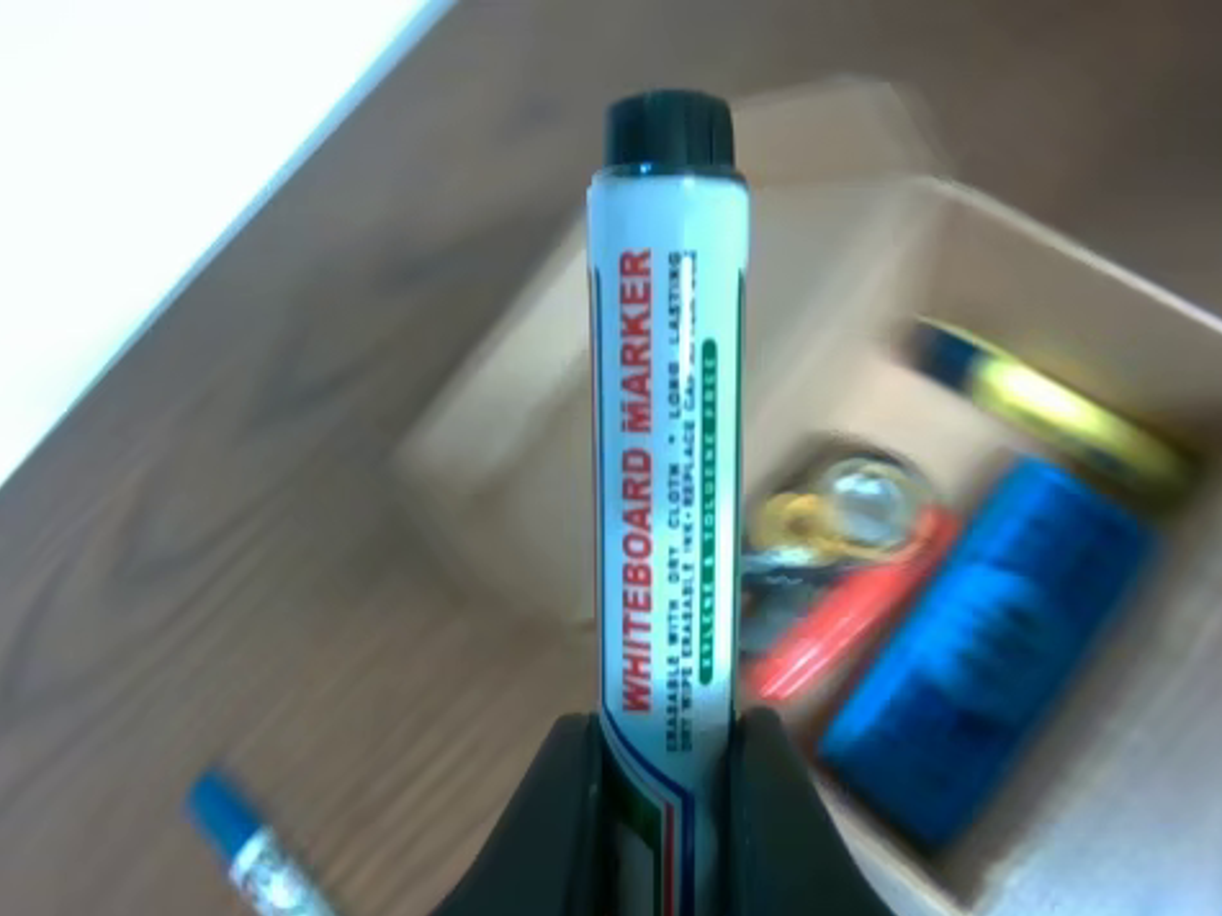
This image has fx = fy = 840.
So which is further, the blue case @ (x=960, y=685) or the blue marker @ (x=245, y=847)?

the blue marker

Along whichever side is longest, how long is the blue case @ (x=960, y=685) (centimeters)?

about 14.5 cm

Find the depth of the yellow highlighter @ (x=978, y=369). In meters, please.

about 0.341 m

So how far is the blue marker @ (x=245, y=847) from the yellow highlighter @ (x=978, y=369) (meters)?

about 0.374 m

